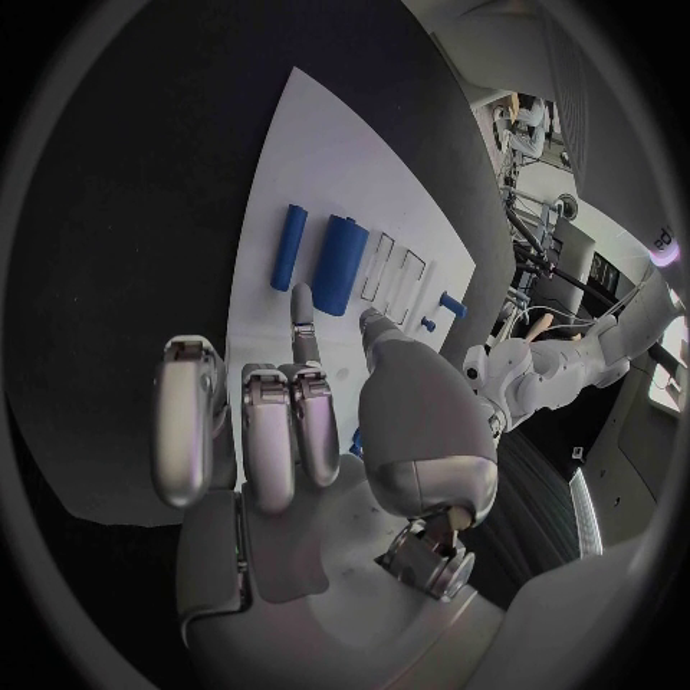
The spot at pixel x=230, y=347 nearer to the lens than the thinner blue rod near x=288, y=245? Yes or no?
Answer: No
The spot at pixel x=276, y=150 nearer to the lens than the spot at pixel x=337, y=329? Yes or no?
Answer: Yes
The spot at pixel x=380, y=282 nearer to the lens than the thick blue cylinder near x=339, y=262? Yes or no?
Answer: No
The spot at pixel x=345, y=210 nearer to the lens than the spot at pixel x=480, y=236? Yes or no?
Answer: Yes
Estimate how far the thinner blue rod near x=288, y=245 lies from the thick blue cylinder near x=339, y=262 in the physical scene. Give it in centimeters.
Answer: 3.9
For this image, is the spot at pixel x=204, y=252 less than 7 cm away from the camera? Yes or no?
Answer: No
